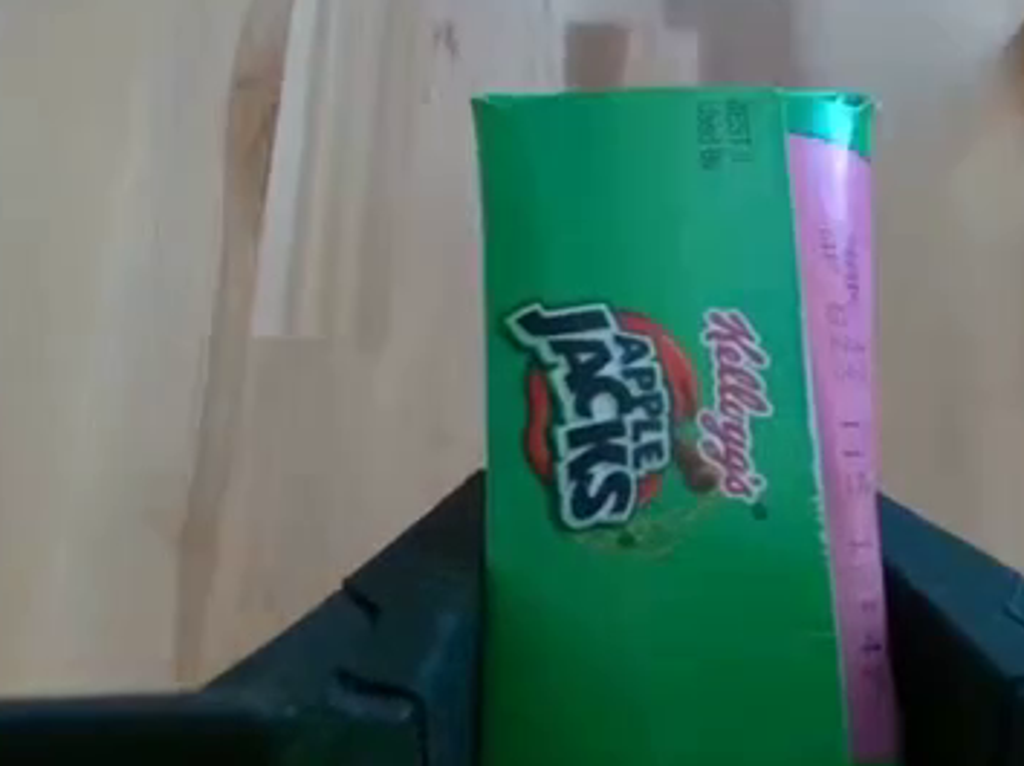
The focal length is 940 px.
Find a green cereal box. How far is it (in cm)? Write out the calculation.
Pixel: (660, 562)
Endpoints: (488, 478), (876, 476)
Size in the image = √((876 − 488)² + (478 − 476)²) = 388 px
Real size ≈ 3.3 cm
Depth = focal length × real size ÷ size in the image = 940 × 3.3 ÷ 388 = 8.0 cm
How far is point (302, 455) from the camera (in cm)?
26.3
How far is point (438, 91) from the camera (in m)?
0.297
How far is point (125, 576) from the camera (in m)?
0.251
